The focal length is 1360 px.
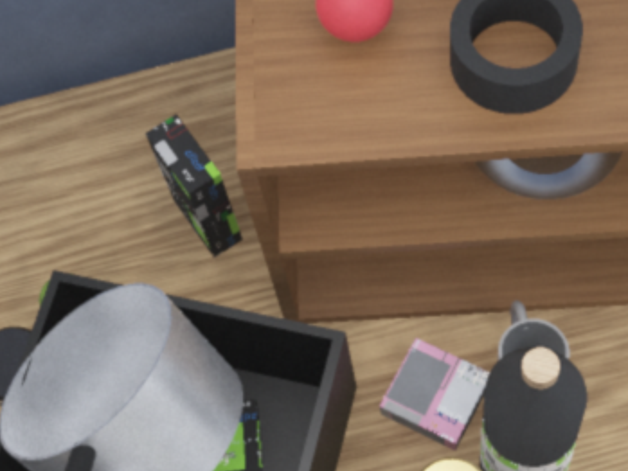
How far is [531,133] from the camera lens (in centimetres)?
113.0

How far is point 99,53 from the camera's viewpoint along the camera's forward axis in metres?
1.618

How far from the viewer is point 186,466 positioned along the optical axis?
1.202 metres

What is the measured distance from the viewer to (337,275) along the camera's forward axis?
1.483 meters

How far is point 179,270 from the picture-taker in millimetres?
1520

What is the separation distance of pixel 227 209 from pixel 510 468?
41.0cm

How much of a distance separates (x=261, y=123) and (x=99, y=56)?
0.527m

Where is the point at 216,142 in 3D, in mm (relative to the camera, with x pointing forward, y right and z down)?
(1583, -113, -108)

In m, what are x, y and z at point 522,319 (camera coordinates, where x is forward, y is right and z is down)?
(1.359, 0.207, 0.083)

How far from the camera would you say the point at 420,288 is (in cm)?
146.8

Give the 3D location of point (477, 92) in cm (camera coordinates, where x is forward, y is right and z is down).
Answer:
(112.7, 13.5, -11.8)

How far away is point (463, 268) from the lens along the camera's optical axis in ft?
4.832

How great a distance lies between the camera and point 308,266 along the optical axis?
1490 mm

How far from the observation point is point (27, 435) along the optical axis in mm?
1282
